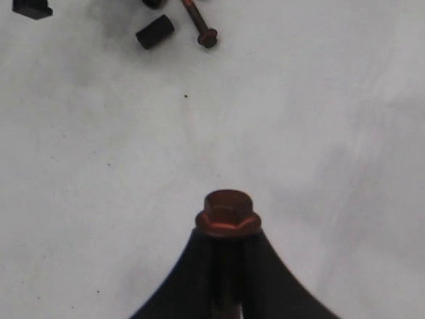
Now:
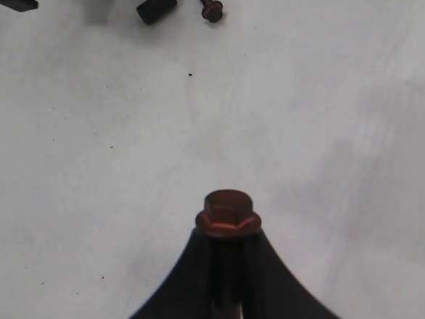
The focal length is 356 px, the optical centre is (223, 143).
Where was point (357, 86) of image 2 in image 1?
[341, 109]
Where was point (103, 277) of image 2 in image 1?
[98, 291]
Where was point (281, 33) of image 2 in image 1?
[271, 59]
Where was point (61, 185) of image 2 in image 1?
[59, 201]
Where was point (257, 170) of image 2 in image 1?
[249, 187]
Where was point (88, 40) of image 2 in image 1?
[89, 62]
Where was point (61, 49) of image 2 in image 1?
[62, 70]
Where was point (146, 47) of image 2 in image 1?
[144, 70]
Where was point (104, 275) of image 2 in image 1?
[100, 289]
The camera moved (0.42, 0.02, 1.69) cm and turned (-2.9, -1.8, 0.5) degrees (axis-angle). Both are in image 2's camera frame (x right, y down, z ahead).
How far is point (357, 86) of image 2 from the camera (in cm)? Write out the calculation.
In image 1: (341, 109)
Lens distortion: small
Corrected for the turn = (341, 109) rotated by (2.9, 1.8, -0.5) degrees = (354, 89)
Parallax in x = 354 - 357 = -3 px, too small to triangulate
Depth ≈ 31.1 cm
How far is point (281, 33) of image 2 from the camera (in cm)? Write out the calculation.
In image 1: (271, 59)
Lens distortion: small
Corrected for the turn = (271, 59) rotated by (2.9, 1.8, -0.5) degrees = (282, 39)
Parallax in y = 39 - 33 = 6 px, too small to triangulate
Depth ≈ 32.4 cm
